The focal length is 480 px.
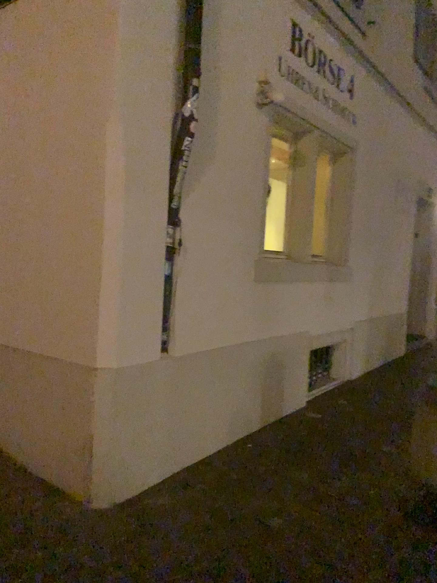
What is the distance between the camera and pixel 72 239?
2758 millimetres

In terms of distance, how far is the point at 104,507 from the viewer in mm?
2641

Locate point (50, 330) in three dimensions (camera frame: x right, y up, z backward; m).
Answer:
(-1.00, -0.27, -2.88)

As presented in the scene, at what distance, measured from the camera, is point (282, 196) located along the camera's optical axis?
4.68 meters

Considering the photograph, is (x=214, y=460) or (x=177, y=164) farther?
(x=214, y=460)

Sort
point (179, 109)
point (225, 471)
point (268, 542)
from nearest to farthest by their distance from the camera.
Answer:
point (268, 542) < point (179, 109) < point (225, 471)

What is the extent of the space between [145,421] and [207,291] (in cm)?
95

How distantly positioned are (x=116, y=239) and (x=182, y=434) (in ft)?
4.56

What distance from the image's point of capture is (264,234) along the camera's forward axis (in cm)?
468

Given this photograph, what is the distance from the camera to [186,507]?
271 centimetres

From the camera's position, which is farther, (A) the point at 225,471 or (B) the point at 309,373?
(B) the point at 309,373

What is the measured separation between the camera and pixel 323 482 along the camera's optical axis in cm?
313

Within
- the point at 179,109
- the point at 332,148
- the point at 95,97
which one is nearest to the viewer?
the point at 95,97

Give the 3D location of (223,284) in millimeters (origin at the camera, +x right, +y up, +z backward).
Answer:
(39, 3, -3441)

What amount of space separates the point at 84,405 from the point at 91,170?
1.29m

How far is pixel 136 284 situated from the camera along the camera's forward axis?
274 centimetres

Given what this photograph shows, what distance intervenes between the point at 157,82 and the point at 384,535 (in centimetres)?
279

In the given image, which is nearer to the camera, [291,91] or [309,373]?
[291,91]

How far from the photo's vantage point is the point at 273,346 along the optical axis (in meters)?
4.11

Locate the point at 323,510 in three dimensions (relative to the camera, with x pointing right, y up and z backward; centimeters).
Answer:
(61, -130, -280)

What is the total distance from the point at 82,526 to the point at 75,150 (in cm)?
201

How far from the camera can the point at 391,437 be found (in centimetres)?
400

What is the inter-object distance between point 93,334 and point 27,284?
70cm
